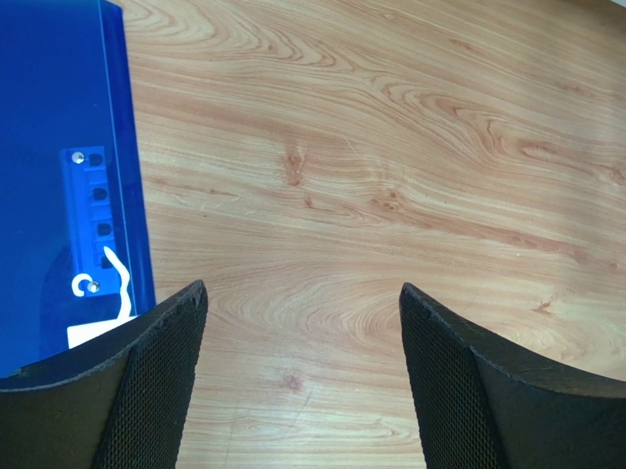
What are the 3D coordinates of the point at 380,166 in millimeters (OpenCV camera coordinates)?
(58, -59, 369)

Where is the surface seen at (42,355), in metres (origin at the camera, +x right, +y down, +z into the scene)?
(-0.171, 0.076, 0.261)

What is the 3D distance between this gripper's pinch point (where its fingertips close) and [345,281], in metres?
0.202

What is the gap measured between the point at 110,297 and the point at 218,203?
0.100 m

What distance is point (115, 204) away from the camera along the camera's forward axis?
283mm

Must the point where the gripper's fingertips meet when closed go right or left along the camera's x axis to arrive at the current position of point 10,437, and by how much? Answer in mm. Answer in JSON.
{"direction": "left", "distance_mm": 34}

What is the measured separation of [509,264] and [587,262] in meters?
0.104

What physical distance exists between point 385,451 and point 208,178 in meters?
0.263

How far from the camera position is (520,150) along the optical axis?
1.395 ft

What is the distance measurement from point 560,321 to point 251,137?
0.350 metres

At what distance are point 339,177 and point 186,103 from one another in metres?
0.133

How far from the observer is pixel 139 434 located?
0.089 meters

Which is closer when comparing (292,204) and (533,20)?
(292,204)

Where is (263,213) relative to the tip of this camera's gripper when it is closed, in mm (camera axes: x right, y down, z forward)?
(-35, -37, 180)

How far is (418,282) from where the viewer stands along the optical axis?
0.372 m

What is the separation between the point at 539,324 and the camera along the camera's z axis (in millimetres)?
415

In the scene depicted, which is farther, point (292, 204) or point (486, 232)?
point (486, 232)

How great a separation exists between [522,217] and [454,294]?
0.366ft

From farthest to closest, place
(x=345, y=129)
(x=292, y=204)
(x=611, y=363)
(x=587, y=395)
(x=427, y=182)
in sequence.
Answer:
(x=611, y=363)
(x=427, y=182)
(x=345, y=129)
(x=292, y=204)
(x=587, y=395)

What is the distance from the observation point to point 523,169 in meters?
0.425

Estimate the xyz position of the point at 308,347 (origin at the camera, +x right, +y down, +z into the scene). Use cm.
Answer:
(-0.4, 8.9, 33.3)

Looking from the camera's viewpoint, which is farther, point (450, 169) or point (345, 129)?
point (450, 169)

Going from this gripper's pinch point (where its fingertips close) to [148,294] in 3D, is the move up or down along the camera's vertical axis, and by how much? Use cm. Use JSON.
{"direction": "down", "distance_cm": 2.2}

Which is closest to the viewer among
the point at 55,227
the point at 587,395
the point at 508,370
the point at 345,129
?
the point at 587,395

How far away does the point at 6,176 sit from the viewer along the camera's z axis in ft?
0.868

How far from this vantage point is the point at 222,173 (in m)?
0.322

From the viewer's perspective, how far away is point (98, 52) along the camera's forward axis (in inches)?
11.34
